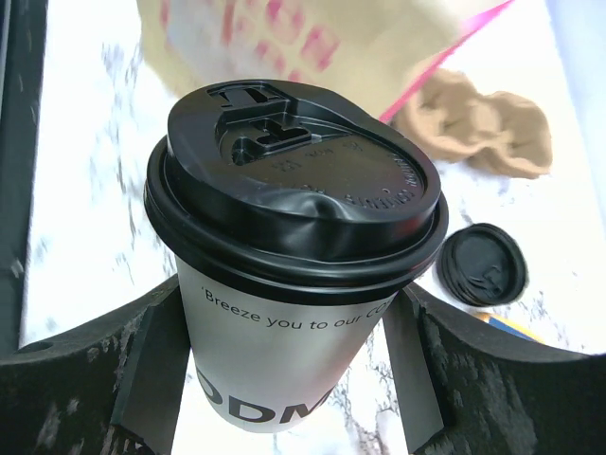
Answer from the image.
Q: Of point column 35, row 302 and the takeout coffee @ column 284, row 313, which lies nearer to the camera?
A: takeout coffee @ column 284, row 313
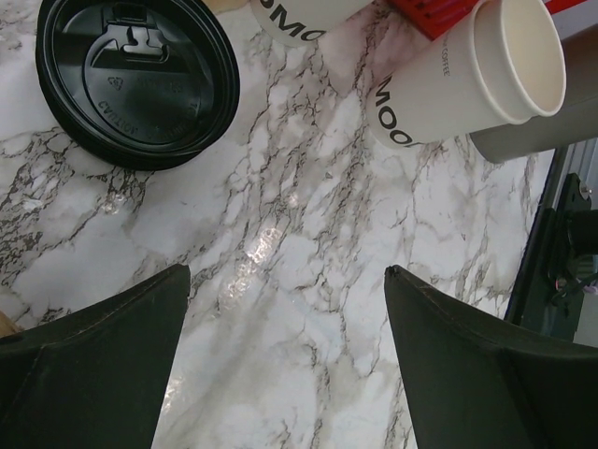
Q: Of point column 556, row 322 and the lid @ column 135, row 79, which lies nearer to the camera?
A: lid @ column 135, row 79
